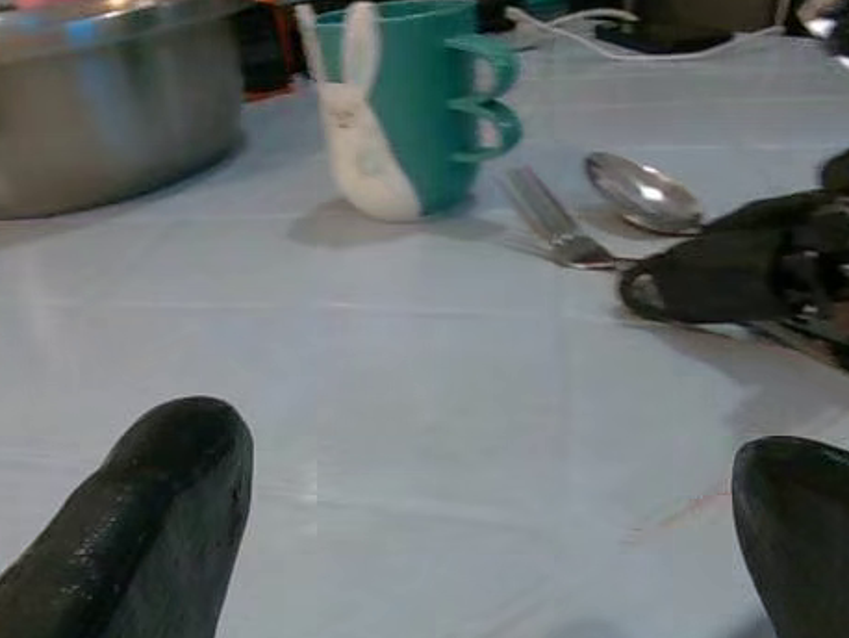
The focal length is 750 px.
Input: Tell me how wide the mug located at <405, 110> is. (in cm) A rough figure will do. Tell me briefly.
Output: A grasp on the mug located at <405, 110> requires a jaw opening of about 10 cm.
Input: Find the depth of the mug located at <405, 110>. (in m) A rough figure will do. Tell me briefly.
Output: The camera is separated from the mug located at <405, 110> by 0.34 m.
